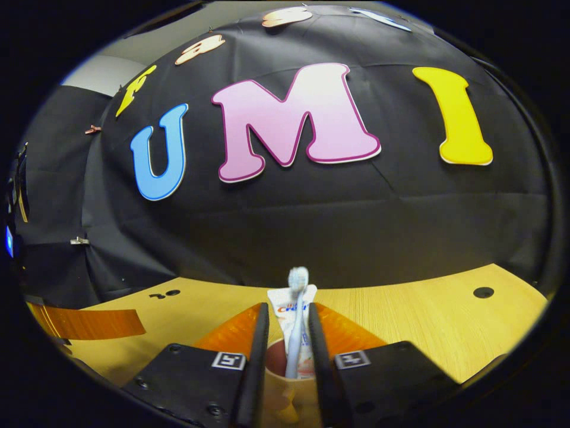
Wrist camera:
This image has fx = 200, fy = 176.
Out of pixel column 354, row 174 and pixel column 139, row 176, closest to the camera is pixel column 354, row 174.
The camera sees pixel column 200, row 91 at a depth of 40 cm.
The vector from pixel column 130, row 228 to pixel column 354, row 174 has a length of 84 cm.
